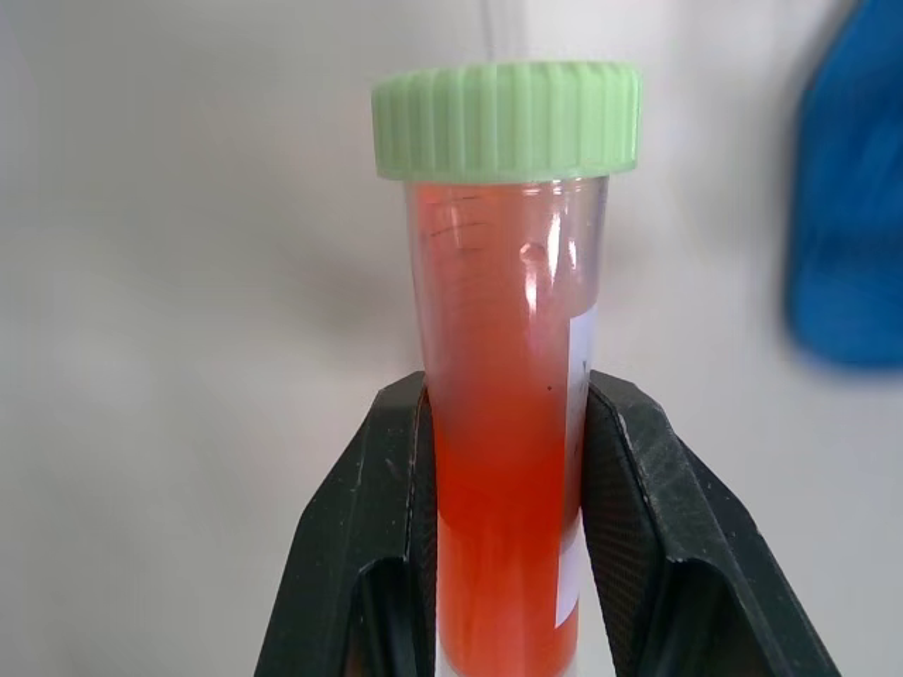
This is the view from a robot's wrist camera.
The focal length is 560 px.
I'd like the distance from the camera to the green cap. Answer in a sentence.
That's 62 millimetres.
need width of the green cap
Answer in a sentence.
I'd say 13 millimetres.
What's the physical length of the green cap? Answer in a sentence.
It measures roughly 33 millimetres.
